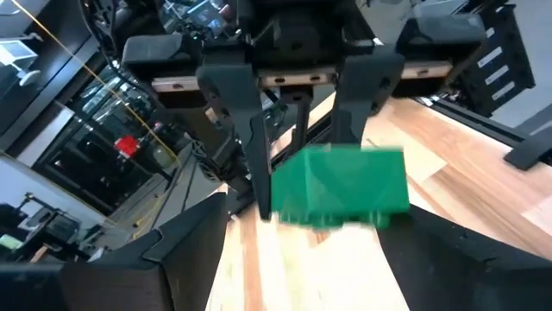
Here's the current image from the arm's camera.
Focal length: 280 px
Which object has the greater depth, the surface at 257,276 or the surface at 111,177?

The surface at 111,177.

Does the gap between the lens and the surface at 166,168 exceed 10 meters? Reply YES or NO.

NO.

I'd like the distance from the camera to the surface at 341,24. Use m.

Around 0.15 meters.

